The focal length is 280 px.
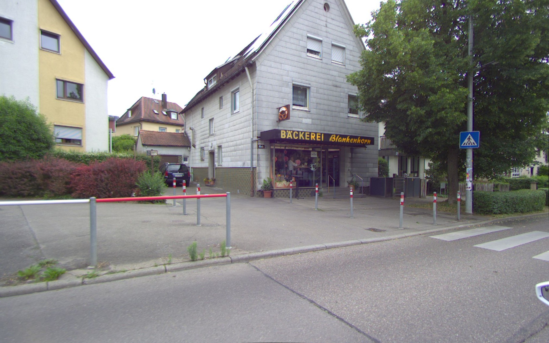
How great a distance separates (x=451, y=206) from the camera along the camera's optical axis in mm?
11505

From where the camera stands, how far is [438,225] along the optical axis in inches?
315

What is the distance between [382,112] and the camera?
1191 cm

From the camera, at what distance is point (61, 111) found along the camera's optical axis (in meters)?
17.7

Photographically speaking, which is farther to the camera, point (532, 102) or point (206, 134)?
point (206, 134)

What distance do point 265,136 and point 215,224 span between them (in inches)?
293

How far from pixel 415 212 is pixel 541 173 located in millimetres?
30759

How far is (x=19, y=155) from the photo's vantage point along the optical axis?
10.4 m

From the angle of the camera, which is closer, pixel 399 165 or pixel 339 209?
pixel 339 209

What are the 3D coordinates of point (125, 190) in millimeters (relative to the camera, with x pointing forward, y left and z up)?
(10422, 5577, -609)

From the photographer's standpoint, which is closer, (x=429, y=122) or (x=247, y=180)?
(x=429, y=122)

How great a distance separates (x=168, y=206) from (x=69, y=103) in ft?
46.1

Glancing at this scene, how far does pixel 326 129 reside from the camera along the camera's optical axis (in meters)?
16.0

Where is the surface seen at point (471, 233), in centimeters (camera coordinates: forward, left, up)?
(728, -504, -150)

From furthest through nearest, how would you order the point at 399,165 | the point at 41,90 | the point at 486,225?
the point at 399,165
the point at 41,90
the point at 486,225

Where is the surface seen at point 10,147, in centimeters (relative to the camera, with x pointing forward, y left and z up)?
(1016, 961, 89)

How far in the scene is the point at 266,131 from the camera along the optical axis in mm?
12939

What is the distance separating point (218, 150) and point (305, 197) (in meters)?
7.74

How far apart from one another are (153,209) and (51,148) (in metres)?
6.76

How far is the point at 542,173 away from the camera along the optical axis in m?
30.4

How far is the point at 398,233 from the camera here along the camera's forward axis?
272 inches

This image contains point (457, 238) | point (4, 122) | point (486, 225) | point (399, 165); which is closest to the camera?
point (457, 238)

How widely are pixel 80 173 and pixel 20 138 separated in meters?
2.73
